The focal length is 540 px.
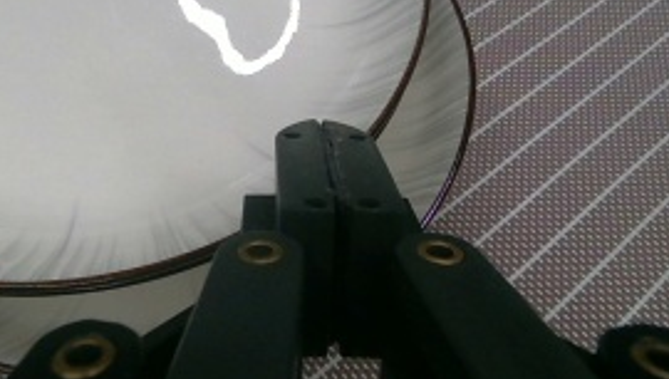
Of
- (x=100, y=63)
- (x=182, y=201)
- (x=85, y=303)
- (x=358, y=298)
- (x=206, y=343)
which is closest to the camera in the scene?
(x=206, y=343)

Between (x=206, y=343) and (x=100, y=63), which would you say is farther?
(x=100, y=63)

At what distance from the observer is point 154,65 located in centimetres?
16.9

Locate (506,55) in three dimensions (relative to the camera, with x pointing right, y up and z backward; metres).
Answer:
(0.060, 0.048, -0.195)

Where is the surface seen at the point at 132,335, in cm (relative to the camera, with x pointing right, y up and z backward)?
(-2.3, -1.6, -6.0)

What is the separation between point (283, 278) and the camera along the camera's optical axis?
0.223 ft

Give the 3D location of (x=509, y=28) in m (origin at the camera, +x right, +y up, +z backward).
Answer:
(0.064, 0.059, -0.202)

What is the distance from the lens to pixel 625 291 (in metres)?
0.155

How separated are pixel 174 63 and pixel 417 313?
13.4cm

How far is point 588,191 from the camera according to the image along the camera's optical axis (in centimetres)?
16.9

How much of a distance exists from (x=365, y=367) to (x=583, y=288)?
6.4cm

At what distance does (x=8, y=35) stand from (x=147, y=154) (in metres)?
0.068

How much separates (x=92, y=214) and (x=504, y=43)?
5.93 inches

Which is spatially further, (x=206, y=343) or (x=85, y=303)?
(x=85, y=303)

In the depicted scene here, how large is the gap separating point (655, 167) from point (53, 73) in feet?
0.628

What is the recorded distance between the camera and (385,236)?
8.0 cm

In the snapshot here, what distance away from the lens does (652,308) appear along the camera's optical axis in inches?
6.03

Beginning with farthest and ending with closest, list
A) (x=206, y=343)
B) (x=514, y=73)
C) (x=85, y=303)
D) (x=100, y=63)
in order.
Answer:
1. (x=514, y=73)
2. (x=100, y=63)
3. (x=85, y=303)
4. (x=206, y=343)

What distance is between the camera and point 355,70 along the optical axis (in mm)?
170

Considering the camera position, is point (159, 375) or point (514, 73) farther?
point (514, 73)

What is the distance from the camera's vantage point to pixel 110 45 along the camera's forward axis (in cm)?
17.1

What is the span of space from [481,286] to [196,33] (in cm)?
14.3

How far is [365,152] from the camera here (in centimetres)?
9.8
